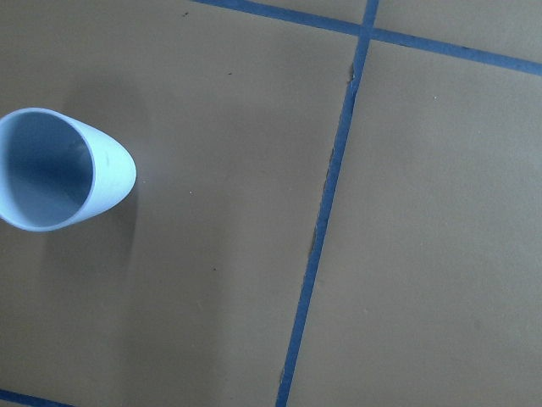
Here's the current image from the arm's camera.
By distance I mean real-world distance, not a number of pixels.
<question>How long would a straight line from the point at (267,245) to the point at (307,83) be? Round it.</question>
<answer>6 inches</answer>
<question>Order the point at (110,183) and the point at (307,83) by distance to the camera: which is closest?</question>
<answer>The point at (110,183)</answer>
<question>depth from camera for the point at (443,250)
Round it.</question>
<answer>14 inches</answer>
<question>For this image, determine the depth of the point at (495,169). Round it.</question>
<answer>14 inches</answer>
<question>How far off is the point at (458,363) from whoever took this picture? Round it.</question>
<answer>14 inches</answer>
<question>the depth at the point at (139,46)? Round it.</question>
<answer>14 inches</answer>
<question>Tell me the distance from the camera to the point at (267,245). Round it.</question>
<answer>14 inches</answer>
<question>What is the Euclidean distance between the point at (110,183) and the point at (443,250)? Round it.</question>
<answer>11 inches</answer>
